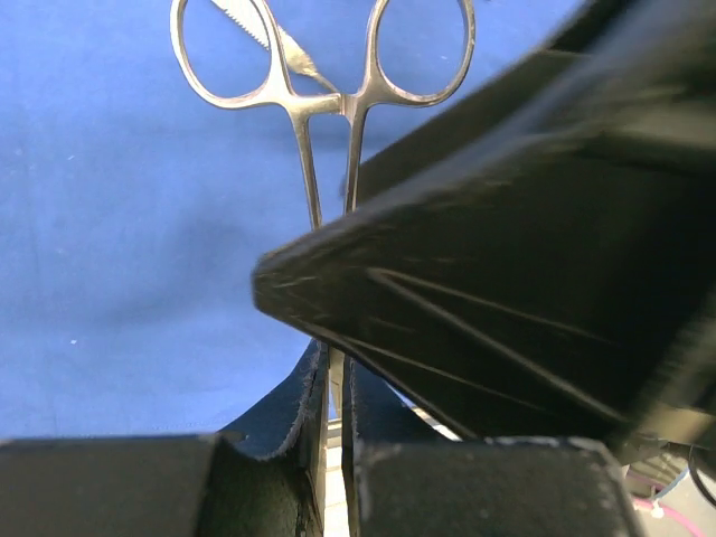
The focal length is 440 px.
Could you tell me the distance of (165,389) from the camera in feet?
0.665

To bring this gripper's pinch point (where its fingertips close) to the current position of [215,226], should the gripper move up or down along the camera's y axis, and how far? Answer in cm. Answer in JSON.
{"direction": "up", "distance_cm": 4.4}

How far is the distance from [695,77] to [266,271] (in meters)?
0.077

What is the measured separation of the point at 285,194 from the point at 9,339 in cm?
12.4

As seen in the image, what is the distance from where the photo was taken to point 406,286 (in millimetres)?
80

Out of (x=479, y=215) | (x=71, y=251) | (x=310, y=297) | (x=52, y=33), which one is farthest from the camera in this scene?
(x=71, y=251)

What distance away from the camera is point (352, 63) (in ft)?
0.593

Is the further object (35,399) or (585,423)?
(35,399)

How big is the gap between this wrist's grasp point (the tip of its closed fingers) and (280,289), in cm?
5.9

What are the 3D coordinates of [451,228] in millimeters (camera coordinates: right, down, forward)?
(14, -7, 71)

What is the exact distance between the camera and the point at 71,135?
0.511ft

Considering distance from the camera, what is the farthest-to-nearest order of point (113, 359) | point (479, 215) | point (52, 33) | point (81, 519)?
1. point (113, 359)
2. point (52, 33)
3. point (479, 215)
4. point (81, 519)

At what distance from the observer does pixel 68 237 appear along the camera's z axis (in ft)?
0.546

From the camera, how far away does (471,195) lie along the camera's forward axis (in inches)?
2.61

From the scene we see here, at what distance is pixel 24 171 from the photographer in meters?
0.154

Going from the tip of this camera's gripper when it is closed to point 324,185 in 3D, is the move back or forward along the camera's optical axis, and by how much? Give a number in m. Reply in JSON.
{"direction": "forward", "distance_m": 0.047}

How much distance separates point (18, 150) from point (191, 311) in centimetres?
8.6

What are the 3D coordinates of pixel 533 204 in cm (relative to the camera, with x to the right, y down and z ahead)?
(2.5, -1.0, 6.4)

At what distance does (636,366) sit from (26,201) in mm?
194

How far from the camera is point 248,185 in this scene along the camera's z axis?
0.603 ft

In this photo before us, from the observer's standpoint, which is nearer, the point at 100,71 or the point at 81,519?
the point at 81,519

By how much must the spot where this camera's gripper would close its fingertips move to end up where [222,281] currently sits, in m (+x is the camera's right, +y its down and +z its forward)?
(-0.056, -0.020, 0.046)

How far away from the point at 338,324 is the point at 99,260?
131 mm

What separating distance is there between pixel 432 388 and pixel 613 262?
41mm

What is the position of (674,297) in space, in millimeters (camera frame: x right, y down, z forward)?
(43, 3, 60)

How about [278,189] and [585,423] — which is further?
[278,189]

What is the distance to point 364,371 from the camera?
0.359 feet
